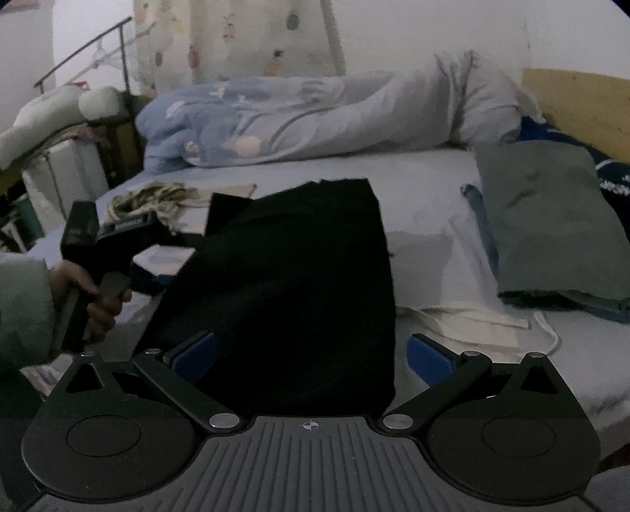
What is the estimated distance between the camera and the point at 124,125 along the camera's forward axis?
1.207 m

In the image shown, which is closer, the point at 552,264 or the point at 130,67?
the point at 552,264

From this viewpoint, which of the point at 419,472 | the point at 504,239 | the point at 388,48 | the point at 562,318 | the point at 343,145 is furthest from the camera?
the point at 388,48

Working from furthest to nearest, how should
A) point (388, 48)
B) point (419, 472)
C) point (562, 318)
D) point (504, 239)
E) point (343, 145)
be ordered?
point (388, 48), point (343, 145), point (504, 239), point (562, 318), point (419, 472)

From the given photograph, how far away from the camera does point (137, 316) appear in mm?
325

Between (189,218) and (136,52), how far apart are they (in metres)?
1.479

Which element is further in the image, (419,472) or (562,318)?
(562,318)

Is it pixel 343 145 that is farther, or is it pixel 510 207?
pixel 343 145

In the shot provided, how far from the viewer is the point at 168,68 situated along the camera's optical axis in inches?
48.51

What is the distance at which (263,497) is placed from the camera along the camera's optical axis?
35mm

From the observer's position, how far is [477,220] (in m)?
0.445

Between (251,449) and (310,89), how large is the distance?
1.106 m

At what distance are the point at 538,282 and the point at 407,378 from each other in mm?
178

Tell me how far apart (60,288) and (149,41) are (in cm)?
167.7

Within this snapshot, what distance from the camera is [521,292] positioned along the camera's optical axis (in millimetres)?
254

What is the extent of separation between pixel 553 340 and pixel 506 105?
847 mm

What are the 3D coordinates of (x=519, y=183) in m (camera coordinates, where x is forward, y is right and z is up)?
(0.352, 0.309, 0.115)

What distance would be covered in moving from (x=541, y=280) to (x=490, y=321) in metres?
0.074

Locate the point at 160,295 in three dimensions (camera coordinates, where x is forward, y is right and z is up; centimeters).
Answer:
(35.5, -20.1, -4.7)

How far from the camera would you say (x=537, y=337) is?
23.8cm

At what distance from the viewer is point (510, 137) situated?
0.755m

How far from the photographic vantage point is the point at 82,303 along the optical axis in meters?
0.248

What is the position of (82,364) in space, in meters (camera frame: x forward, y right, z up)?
(0.065, -0.069, -0.031)
